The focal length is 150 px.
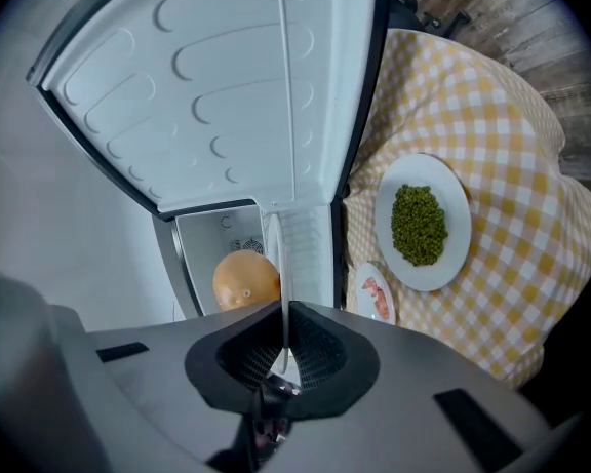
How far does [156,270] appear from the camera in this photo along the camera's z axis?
47.79 inches

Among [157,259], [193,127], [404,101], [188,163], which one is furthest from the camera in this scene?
[157,259]

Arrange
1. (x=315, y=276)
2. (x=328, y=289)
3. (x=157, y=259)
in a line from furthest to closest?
1. (x=157, y=259)
2. (x=315, y=276)
3. (x=328, y=289)

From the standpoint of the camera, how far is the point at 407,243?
168 mm

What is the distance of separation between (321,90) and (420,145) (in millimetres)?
123

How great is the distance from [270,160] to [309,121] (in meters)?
0.086

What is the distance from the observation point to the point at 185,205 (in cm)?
27.7

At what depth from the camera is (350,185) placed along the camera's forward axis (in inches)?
12.54

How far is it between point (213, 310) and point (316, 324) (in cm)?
55.0

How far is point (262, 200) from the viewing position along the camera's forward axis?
26.8cm

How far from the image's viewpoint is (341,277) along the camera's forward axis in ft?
1.397

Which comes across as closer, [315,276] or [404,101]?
[404,101]

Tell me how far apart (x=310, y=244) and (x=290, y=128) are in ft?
1.548

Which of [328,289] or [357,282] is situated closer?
[357,282]

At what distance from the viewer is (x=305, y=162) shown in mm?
238

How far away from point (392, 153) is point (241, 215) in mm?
521

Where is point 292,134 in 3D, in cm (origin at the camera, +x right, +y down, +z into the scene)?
(-0.2, -14.0, 18.9)

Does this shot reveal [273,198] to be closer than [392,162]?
No

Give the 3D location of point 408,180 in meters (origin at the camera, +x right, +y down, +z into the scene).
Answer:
(0.131, -0.063, 0.150)

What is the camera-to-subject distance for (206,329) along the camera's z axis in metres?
0.065

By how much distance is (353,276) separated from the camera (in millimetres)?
382

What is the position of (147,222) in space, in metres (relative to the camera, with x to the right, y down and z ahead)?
(-1.381, -0.116, 1.094)

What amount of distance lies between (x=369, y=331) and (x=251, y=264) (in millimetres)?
88
